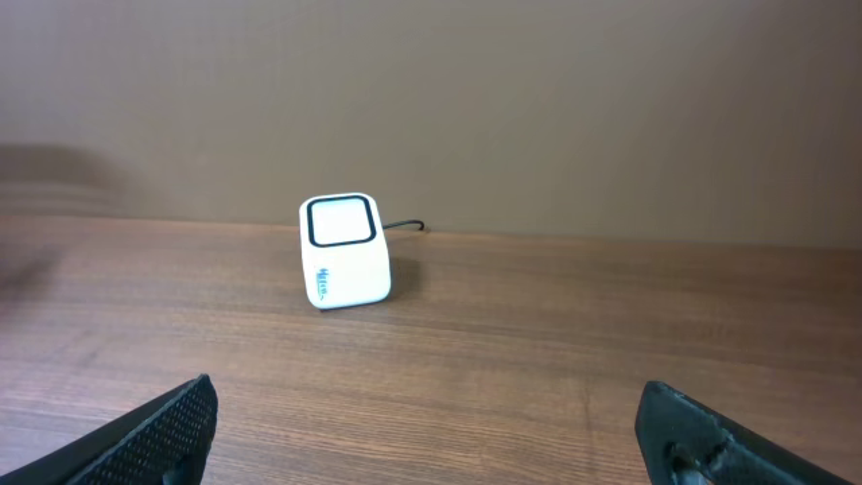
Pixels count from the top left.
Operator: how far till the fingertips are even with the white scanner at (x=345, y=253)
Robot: About 34.3 cm, forward only.
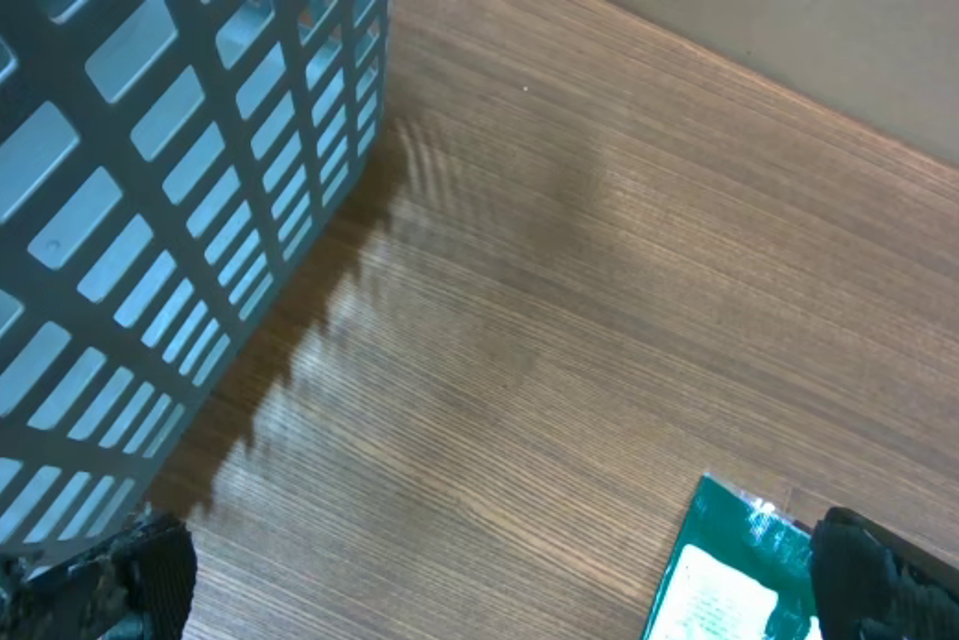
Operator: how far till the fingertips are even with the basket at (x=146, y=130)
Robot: About 9.4 cm, forward only.
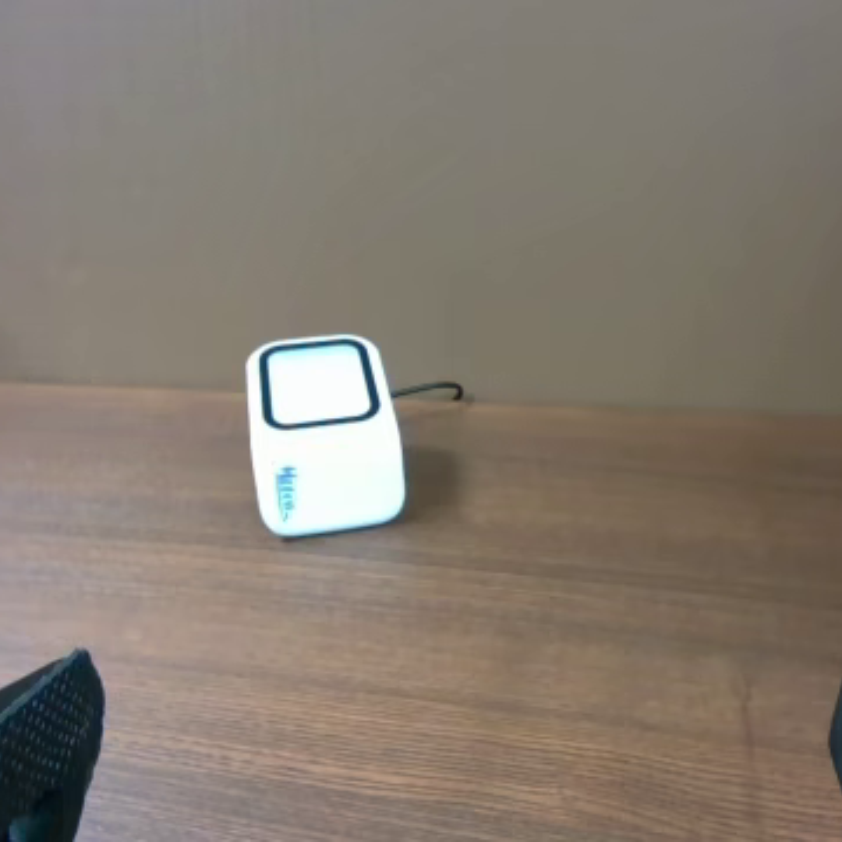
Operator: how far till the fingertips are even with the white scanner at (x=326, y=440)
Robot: About 34.3 cm, forward only.
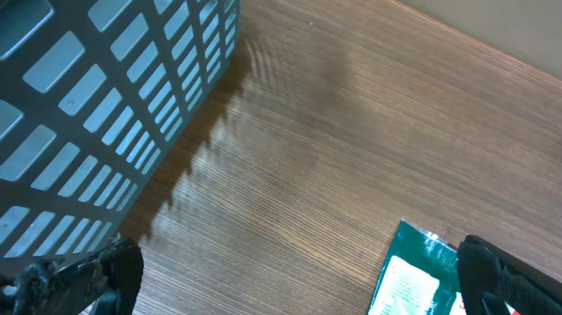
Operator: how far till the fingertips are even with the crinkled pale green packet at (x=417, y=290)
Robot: About 14.0 cm, forward only.
